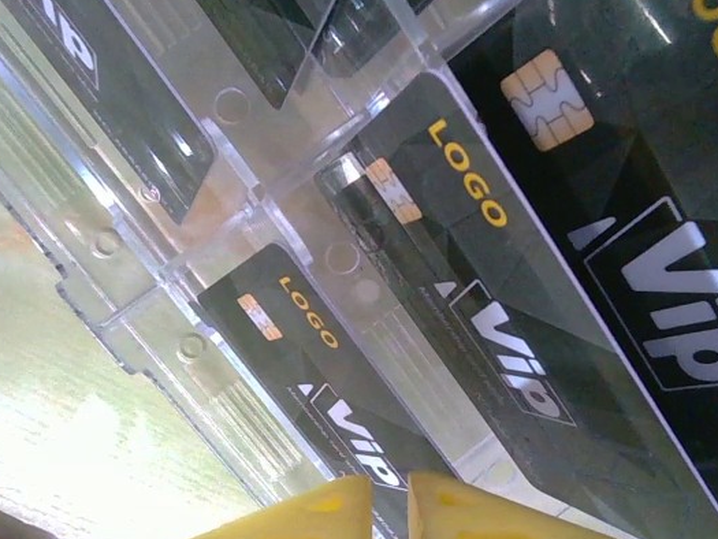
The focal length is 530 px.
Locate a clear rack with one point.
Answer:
[198, 219]

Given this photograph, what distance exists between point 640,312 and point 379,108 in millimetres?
47

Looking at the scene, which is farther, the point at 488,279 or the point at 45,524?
the point at 45,524

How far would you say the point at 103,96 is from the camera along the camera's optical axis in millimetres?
105

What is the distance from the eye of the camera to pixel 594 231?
72 mm

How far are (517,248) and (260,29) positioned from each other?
52 millimetres

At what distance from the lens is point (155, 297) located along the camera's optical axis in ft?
0.499

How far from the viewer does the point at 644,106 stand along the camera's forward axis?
60 millimetres

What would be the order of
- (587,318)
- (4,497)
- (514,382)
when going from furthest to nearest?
(4,497), (514,382), (587,318)

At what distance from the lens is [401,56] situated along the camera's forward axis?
6.4cm

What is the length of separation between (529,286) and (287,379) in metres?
0.062

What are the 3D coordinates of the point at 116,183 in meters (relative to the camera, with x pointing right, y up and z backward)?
(-0.066, 0.023, -0.148)

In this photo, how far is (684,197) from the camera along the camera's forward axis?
0.062 m

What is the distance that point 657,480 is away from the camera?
77 mm

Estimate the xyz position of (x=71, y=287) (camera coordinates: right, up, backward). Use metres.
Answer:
(-0.080, -0.005, -0.150)

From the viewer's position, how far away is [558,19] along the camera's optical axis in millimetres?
60

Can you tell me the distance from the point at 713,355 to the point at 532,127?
0.040 meters

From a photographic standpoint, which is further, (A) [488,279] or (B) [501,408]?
(B) [501,408]
